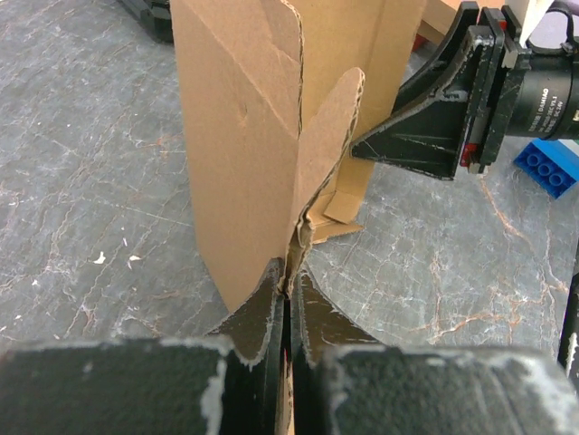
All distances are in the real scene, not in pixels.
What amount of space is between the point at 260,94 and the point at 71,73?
1.238 feet

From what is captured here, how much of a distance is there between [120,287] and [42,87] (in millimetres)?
247

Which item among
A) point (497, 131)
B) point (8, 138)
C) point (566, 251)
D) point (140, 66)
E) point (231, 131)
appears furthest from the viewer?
point (140, 66)

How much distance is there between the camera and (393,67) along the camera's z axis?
265mm

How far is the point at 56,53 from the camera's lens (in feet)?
1.418

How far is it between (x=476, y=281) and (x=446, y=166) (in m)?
0.129

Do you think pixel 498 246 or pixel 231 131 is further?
pixel 498 246

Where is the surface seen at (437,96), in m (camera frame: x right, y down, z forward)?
(0.094, -0.077, 0.248)

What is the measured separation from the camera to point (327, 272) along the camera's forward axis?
1.086ft

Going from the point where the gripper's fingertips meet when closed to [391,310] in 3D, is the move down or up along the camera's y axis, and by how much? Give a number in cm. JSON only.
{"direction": "down", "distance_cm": 5.7}

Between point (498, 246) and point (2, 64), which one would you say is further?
point (2, 64)

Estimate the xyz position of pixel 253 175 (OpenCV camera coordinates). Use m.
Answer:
(-0.014, -0.017, 0.159)

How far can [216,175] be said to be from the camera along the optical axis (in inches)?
7.92

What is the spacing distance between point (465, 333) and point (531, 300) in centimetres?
8.1

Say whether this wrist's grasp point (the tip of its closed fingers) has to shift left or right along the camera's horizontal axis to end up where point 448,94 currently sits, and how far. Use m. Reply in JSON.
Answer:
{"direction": "right", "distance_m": 0.100}

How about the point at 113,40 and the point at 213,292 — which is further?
the point at 113,40

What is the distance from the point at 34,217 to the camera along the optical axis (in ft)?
1.037

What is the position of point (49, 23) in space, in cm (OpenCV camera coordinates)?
(-28.3, -22.9, 46.0)

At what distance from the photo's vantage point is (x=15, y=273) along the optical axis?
288 millimetres

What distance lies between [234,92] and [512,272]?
0.328 m

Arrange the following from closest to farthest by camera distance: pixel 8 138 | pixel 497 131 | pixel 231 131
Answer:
1. pixel 231 131
2. pixel 497 131
3. pixel 8 138

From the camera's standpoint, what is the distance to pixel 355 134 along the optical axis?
0.307 metres

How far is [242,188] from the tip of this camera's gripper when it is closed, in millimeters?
45

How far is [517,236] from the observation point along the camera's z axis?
38.8cm

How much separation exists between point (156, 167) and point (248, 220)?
0.218 meters

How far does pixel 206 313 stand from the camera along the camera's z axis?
29.5 cm

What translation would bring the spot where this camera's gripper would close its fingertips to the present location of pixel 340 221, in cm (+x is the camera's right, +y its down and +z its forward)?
(4.7, -1.5, 20.6)
